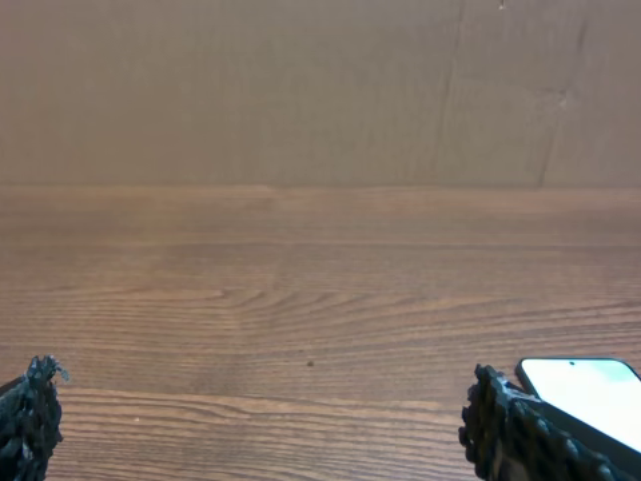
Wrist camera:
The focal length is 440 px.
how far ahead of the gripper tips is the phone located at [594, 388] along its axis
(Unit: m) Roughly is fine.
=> The phone located at [594, 388] is 0.15 metres ahead.
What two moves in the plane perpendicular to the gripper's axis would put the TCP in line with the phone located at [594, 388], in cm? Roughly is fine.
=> It's 22 centimetres right and 15 centimetres down in the gripper's frame.
